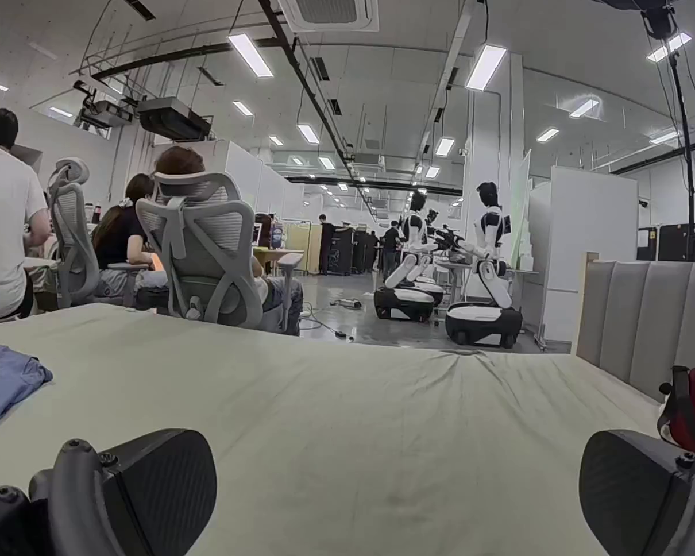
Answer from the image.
checking depth order, point x=213, y=431 or point x=196, y=526 nearer the camera? Reply in plain English.
Looking at point x=213, y=431 and point x=196, y=526, what sits nearer the lens is point x=196, y=526.
Checking: how far is point x=325, y=39 from my camera right now? Reply in plain English.
The range from the camera to point x=325, y=39 is 540.0 centimetres.
In three-dimensional space, how far apart are point x=395, y=440 and point x=196, y=526? Reply in plain English.
Point x=395, y=440 and point x=196, y=526 sit about 48.0 centimetres from each other.
depth check: point x=549, y=452 vs point x=533, y=482, which is farther
Reply in plain English.
Ranking point x=549, y=452 and point x=533, y=482 by depth, the farther comes out as point x=549, y=452.
Along the viewing direction, how far away is point x=383, y=120? Reply in plain English.
As far as I can tell, point x=383, y=120 is 723.4 centimetres from the camera.
Give me the direct distance from point x=383, y=120 to point x=533, y=482. Reply in plain English.
The segment joining point x=383, y=120 and point x=533, y=482 has a length of 800.4 centimetres.
Distance of point x=395, y=440 from the lens? Reply in plain English.
In this image, the depth of point x=395, y=440 is roughly 49.9 centimetres.
how far is point x=325, y=39 from point x=213, y=431 in real life
Reply in plain English.
The Euclidean distance from point x=213, y=431 to point x=325, y=39 measures 698.9 centimetres.
